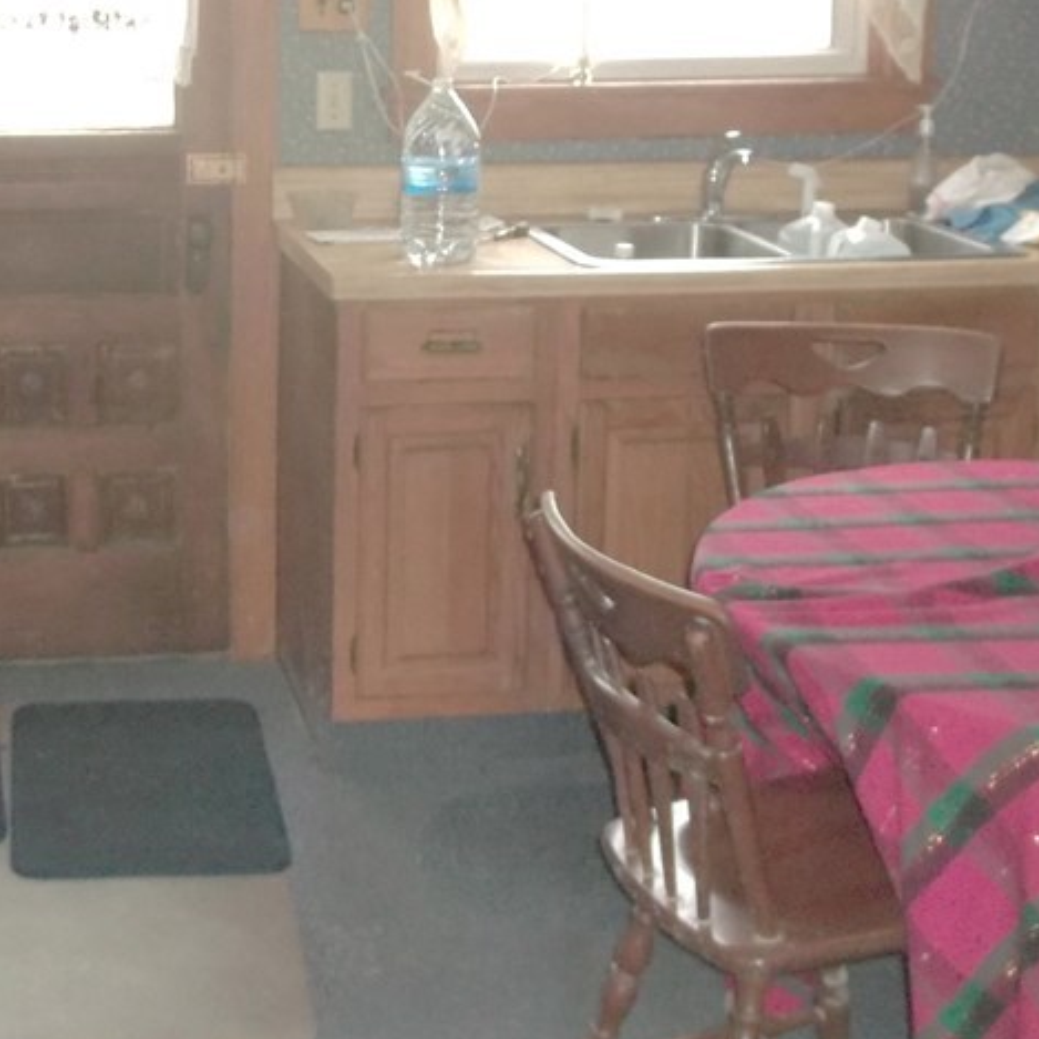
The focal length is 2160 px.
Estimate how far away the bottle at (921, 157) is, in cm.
429.1
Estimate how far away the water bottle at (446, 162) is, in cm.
383.8
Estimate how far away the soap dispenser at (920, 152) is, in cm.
429.1
